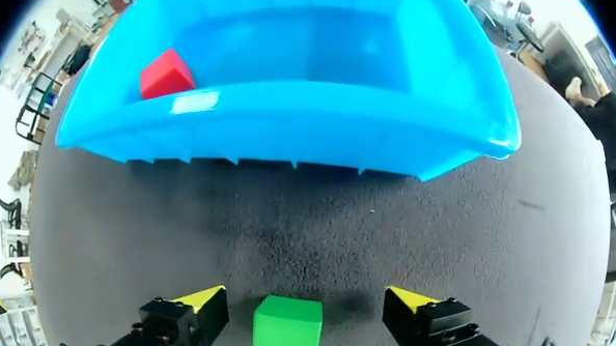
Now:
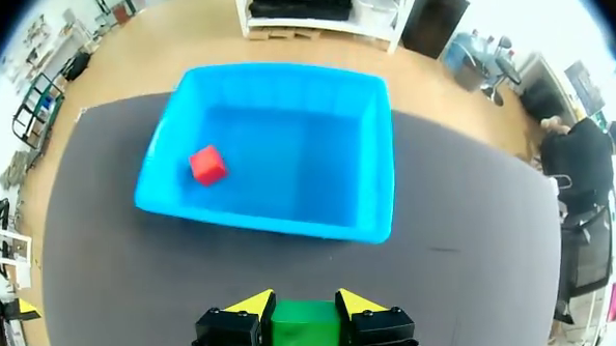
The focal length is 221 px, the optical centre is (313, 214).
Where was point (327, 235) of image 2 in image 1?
[378, 118]
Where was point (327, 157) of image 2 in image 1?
[350, 52]
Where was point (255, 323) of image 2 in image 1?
on the gripper
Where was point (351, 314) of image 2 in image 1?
on the gripper
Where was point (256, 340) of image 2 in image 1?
on the gripper
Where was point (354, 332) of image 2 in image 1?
on the gripper
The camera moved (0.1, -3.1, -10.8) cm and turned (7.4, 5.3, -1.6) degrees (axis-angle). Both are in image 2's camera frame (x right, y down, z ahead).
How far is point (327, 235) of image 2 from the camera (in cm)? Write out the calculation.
In image 1: (378, 118)
Lens distortion: too large to triangulate
Depth by eye ≈ 15.8 cm
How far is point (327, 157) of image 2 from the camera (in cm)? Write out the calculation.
In image 1: (350, 52)
Lens distortion: too large to triangulate
Depth by eye ≈ 24.5 cm
